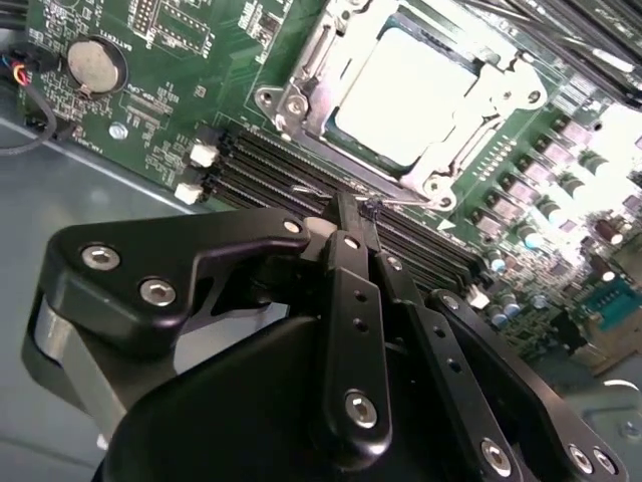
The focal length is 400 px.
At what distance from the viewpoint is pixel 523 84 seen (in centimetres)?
15.5

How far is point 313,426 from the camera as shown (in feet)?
0.204

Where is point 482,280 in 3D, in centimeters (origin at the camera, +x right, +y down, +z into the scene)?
(8.0, 2.1, 19.4)

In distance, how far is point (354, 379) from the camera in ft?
0.223

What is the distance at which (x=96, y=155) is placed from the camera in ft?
0.606

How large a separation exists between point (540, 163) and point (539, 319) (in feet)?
0.328

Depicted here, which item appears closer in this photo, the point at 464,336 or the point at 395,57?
the point at 464,336

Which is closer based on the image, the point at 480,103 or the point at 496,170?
the point at 480,103

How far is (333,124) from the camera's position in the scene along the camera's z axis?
0.167 metres

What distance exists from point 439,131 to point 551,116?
4.8cm

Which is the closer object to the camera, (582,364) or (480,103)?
(480,103)

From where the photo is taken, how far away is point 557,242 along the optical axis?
0.643ft

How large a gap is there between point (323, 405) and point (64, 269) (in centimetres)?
4.8

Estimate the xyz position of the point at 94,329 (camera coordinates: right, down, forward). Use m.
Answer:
(-0.038, 0.016, 0.067)

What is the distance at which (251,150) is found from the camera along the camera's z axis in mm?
177

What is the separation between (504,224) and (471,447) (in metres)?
0.148

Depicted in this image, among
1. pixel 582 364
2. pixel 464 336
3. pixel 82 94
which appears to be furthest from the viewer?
pixel 582 364

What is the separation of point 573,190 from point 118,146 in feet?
0.675

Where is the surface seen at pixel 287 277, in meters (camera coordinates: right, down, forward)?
(-0.009, 0.011, 0.110)

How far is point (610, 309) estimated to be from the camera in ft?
0.672

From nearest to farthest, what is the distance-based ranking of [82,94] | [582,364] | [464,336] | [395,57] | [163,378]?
[163,378]
[464,336]
[395,57]
[82,94]
[582,364]

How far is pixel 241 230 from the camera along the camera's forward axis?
9.8cm

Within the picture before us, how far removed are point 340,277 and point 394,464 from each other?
1.67 inches
